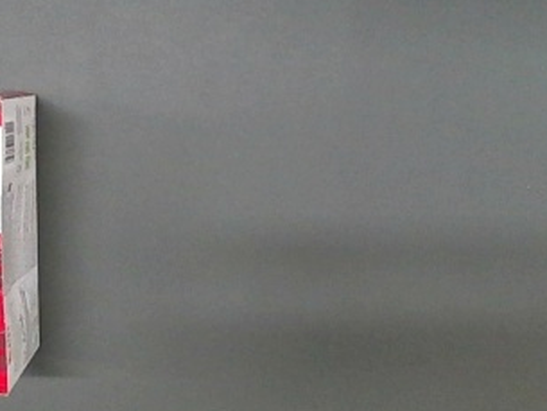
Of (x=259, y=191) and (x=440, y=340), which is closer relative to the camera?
(x=259, y=191)

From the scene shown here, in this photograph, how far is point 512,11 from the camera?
0.536 m

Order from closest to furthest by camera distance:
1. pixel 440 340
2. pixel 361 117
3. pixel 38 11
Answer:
pixel 38 11 < pixel 361 117 < pixel 440 340

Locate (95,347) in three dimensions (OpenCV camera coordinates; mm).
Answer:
(-144, 114, 547)

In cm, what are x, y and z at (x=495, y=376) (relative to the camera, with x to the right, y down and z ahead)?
(18.1, 14.0, 58.8)

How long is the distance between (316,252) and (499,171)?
0.504 ft

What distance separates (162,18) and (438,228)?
26.6 cm

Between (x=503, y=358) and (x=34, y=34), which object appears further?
(x=503, y=358)

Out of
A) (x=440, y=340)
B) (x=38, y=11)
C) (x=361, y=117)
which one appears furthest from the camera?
(x=440, y=340)

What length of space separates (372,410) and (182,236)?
0.215m

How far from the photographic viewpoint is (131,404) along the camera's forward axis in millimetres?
558

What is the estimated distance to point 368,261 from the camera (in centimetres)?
55.9

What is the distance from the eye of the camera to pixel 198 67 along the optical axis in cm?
51.9

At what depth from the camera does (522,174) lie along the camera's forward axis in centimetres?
56.0

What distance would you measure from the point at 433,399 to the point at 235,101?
0.293 metres

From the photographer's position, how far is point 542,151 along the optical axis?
1.833 ft

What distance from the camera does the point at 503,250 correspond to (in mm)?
570

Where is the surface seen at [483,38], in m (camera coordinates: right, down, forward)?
(0.154, -0.124, 0.537)

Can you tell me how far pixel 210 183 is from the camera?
0.535m

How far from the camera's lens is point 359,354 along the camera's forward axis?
57.2 centimetres

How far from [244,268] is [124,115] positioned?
0.493ft

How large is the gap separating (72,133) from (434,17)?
0.283 metres
